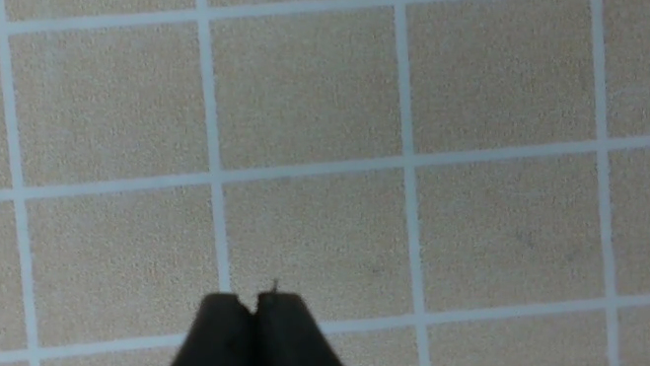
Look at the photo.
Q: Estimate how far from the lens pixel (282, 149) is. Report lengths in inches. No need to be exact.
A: 8 inches
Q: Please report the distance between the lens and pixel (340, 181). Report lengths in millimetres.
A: 214 millimetres
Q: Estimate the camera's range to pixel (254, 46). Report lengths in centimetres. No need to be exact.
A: 21 centimetres
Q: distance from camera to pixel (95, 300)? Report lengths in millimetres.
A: 209 millimetres
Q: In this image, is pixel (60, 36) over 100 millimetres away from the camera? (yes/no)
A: yes
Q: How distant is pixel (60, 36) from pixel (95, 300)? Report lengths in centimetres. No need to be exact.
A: 6 centimetres
